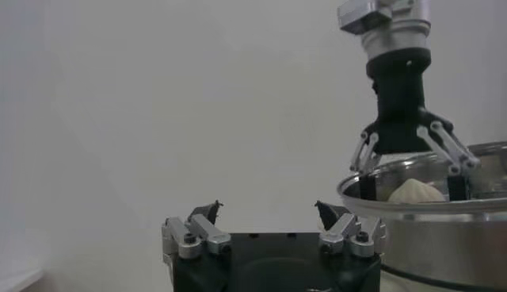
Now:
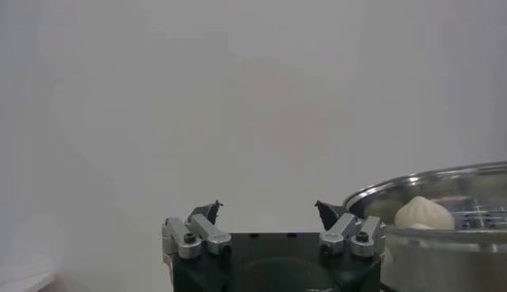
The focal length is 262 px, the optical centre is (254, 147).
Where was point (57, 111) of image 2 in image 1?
[43, 103]
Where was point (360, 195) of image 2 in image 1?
[355, 179]
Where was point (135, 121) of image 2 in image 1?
[125, 112]
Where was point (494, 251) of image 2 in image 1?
[486, 219]
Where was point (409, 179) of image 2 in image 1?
[403, 163]
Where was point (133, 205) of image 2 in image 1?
[125, 198]
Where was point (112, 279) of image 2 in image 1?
[105, 274]
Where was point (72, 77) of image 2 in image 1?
[58, 67]
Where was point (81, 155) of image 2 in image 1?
[69, 147]
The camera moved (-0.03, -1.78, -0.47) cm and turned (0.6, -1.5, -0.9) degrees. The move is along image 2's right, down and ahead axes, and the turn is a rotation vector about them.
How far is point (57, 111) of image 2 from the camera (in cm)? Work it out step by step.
In image 1: (43, 103)
Lens distortion: small
With the camera's turn undone = (43, 103) rotated by (-0.6, 1.5, 0.9) degrees = (55, 103)
Shift in y = 103 - 111 = -8 px, too small to triangulate
Estimated depth ≈ 61.3 cm
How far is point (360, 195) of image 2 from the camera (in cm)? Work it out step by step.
In image 1: (355, 179)
Lens distortion: small
With the camera's turn undone = (355, 179) rotated by (-0.6, 1.5, 0.9) degrees = (363, 184)
Shift in y = 184 - 195 = -11 px
Pixels from centre = 184 - 147 = 37 px
Depth = (focal length * move down - pixels from centre * move ahead) / shift = (262 * (-1.78) - 37 * (-0.47)) / (-11) = (-466.36 - (-17.39)) / (-11) = -448.97 / (-11) = 40.8 cm
